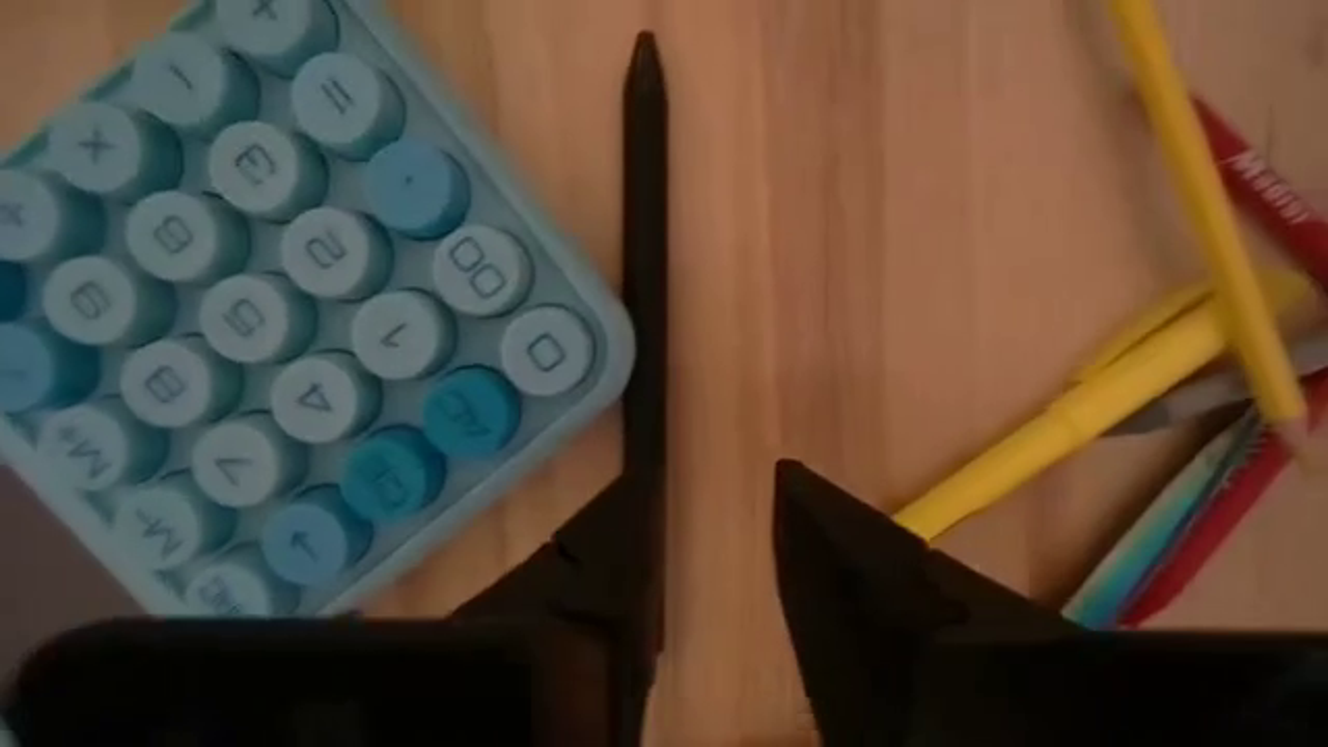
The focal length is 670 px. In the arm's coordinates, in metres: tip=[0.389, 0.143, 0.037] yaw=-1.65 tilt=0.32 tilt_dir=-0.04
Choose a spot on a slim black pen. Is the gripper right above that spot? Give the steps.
Slim black pen: at (646, 312)
Where the gripper would land: (715, 456)
Error right in the picture ≈ -0.016 m
Error up in the picture ≈ 0.033 m
Picture right, in the arm's axes = (cos(yaw), sin(yaw)) = (cos(-1.65), sin(-1.65)) = (-0.079, -0.997)
Picture up, in the arm's axes = (-sin(yaw), cos(yaw)) = (0.997, -0.079)
Move = error right * picture right + error up * picture up = -0.016 * (-0.079, -0.997) + 0.033 * (0.997, -0.079) = (0.034, 0.013) m
New position = tip + move = (0.389, 0.143) + (0.034, 0.013) = (0.423, 0.156) m
Distance to move = sqrt(0.034^2 + 0.013^2) = 0.036 m
Lined up (within 0.02 m)? 0.036 >= 0.02, so no
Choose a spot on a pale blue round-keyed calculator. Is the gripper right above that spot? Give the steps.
Pale blue round-keyed calculator: at (247, 312)
Where the gripper would land: (715, 456)
Error right in the picture ≈ -0.088 m
Error up in the picture ≈ 0.031 m
Picture right, in the arm's axes = (cos(yaw), sin(yaw)) = (cos(-1.65), sin(-1.65)) = (-0.079, -0.997)
Picture up, in the arm's axes = (-sin(yaw), cos(yaw)) = (0.997, -0.079)
Move = error right * picture right + error up * picture up = -0.088 * (-0.079, -0.997) + 0.031 * (0.997, -0.079) = (0.038, 0.085) m
New position = tip + move = (0.389, 0.143) + (0.038, 0.085) = (0.427, 0.228) m
Distance to move = sqrt(0.038^2 + 0.085^2) = 0.093 m
Lined up (within 0.02 m)? 0.093 >= 0.02, so no
